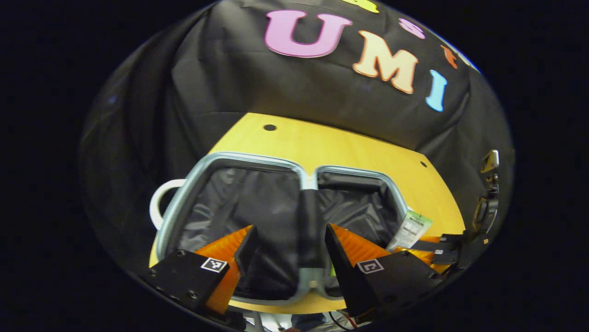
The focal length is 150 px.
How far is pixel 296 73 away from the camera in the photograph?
17.76 inches

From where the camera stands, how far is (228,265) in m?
0.062

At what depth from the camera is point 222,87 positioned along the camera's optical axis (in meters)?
0.490

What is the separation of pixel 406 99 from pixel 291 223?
75.1 centimetres

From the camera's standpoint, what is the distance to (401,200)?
271mm

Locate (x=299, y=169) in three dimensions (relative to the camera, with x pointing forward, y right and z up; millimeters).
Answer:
(304, 11, -3)

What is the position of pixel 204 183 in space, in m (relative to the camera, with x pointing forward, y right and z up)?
(0.260, -0.185, -0.035)

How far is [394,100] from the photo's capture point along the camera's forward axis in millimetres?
484

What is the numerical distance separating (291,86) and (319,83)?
0.366ft

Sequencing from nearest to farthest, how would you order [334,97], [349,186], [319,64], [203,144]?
1. [349,186]
2. [319,64]
3. [334,97]
4. [203,144]

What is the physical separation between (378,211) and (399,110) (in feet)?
1.837

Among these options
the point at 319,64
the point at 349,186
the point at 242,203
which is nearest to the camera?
the point at 242,203

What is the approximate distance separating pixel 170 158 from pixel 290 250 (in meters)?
0.700

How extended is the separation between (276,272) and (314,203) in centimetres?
14.4

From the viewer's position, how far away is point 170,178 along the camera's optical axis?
1.786 feet

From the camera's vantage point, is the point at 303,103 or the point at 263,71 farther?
the point at 303,103

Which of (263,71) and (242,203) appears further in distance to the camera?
(263,71)

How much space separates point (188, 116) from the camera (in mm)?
525

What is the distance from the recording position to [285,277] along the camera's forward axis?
0.165 m

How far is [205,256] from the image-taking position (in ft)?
0.227

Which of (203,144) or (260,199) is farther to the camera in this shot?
(203,144)

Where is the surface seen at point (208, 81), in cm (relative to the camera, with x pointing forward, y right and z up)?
(45.5, -37.5, 43.1)

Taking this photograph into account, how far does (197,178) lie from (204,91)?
522 mm
